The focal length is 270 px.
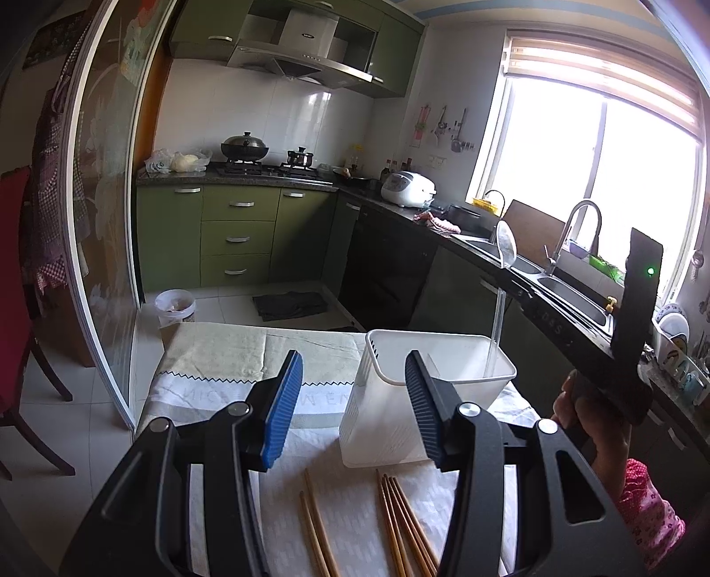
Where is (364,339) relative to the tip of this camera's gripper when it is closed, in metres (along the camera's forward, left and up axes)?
(0.353, -0.020, -0.052)

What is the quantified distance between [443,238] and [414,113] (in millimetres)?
1346

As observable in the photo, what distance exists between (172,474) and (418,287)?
4.080 feet

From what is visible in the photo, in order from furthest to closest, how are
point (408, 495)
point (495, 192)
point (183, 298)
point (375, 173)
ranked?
1. point (375, 173)
2. point (495, 192)
3. point (183, 298)
4. point (408, 495)

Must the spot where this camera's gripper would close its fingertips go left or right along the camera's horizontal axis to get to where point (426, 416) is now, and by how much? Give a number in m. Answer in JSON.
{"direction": "right", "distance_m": 0.025}

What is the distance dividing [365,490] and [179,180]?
1.56 meters

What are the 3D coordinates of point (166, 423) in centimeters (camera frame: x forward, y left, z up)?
(6.5, 5.9, -4.2)

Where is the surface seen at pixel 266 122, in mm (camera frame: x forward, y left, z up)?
(1696, 649, 1267)

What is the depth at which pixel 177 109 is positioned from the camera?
1284 millimetres

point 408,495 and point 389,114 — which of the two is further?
point 389,114

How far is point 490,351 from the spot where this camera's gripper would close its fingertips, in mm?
194

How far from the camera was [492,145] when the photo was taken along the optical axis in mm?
1430

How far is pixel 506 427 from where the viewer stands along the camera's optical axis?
0.222 feet

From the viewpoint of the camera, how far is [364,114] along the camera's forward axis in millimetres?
2055

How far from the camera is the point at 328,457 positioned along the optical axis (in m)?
0.27

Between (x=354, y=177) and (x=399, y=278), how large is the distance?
35.45 inches

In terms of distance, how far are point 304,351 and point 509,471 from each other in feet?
1.18

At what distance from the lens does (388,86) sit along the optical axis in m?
1.62

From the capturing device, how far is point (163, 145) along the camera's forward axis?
53.60 inches

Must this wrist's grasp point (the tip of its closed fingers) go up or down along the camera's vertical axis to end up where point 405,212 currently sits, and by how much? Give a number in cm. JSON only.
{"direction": "up", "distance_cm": 45.4}

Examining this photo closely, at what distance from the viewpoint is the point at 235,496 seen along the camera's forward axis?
0.150ft

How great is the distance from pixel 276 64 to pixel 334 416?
1975 mm

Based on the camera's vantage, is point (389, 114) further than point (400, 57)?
Yes

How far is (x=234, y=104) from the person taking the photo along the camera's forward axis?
1.50 meters

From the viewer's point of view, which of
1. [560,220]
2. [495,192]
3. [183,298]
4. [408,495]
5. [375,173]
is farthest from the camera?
[375,173]

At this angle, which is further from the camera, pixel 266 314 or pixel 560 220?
pixel 266 314

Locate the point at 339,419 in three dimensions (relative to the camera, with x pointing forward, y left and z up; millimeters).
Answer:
(322, 17, -163)
